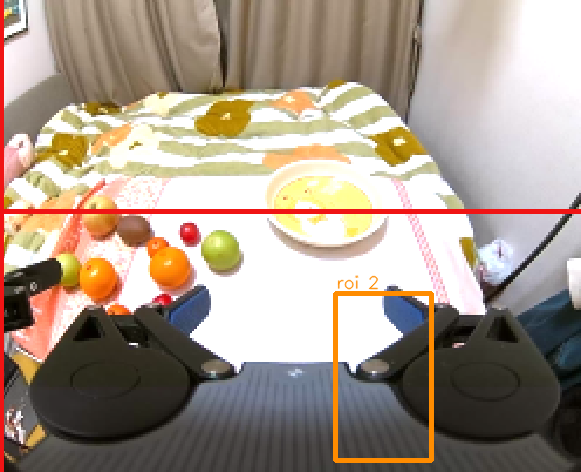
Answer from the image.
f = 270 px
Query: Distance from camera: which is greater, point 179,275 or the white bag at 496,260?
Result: The white bag at 496,260.
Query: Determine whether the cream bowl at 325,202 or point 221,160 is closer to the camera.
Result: The cream bowl at 325,202.
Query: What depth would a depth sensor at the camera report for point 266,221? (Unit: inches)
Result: 16.8 in.
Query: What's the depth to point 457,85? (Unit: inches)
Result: 34.8 in.
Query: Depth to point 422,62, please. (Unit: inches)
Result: 44.2 in.
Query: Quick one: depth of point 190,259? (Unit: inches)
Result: 14.7 in.
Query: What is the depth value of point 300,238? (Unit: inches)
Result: 14.3 in.
